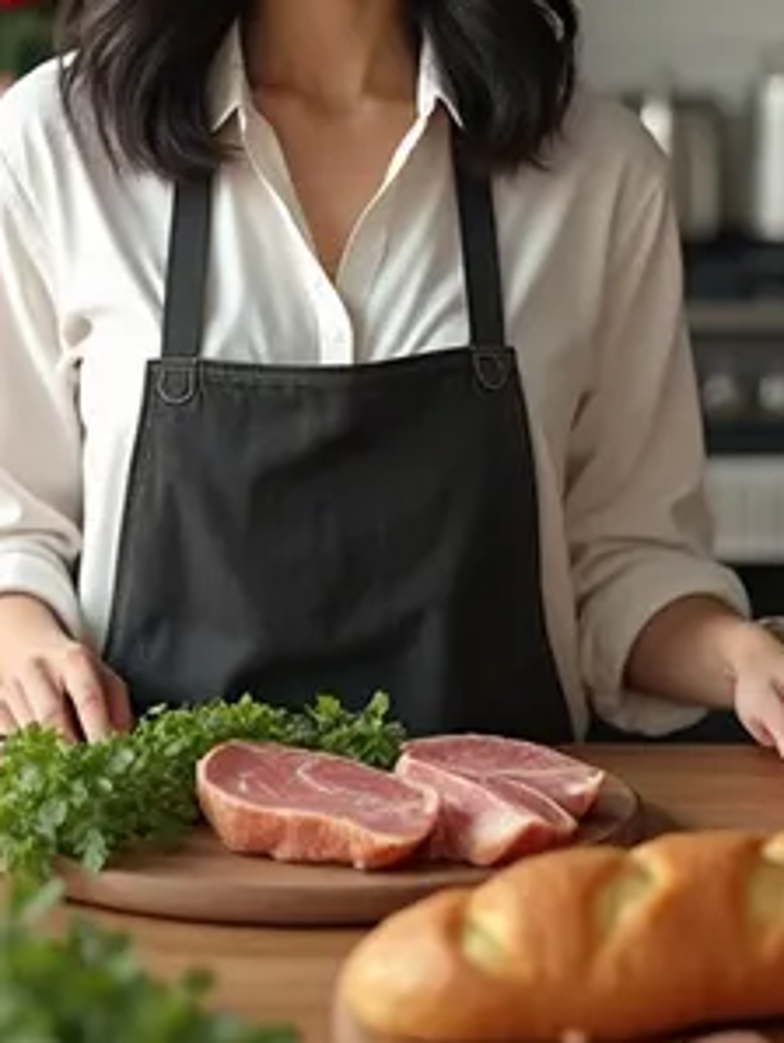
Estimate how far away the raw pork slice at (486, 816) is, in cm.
210.0
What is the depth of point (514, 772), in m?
2.21
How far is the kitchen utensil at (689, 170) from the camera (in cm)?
594.9
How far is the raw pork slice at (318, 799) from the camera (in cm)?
209.6
